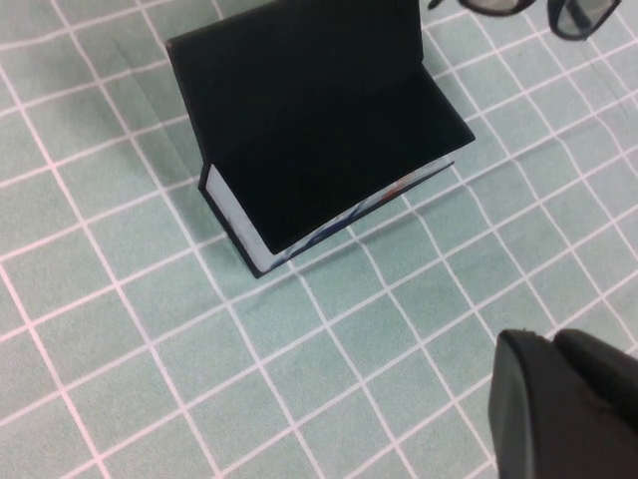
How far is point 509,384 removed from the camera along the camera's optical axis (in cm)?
10.1

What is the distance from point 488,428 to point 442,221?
0.13 meters

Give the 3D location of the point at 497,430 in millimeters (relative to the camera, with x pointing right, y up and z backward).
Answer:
(33, -33, -110)

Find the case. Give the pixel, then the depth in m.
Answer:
(319, 130), 0.339 m

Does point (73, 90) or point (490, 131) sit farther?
point (490, 131)

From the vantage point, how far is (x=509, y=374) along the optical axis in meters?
0.10

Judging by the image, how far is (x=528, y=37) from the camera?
0.47m

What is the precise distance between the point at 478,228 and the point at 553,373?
31.6cm

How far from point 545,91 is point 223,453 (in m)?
0.34

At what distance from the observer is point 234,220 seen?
334 millimetres

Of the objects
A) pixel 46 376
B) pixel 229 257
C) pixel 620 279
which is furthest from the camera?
pixel 620 279

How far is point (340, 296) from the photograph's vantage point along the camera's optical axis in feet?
1.18

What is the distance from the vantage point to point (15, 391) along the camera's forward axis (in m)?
0.30

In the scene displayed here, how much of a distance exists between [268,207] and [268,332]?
74 millimetres

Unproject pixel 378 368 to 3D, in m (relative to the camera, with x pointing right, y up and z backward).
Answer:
(0.037, -0.070, -0.351)

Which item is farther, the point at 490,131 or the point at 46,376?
the point at 490,131

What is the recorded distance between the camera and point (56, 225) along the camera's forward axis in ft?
1.09

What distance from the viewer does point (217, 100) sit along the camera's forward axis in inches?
11.56
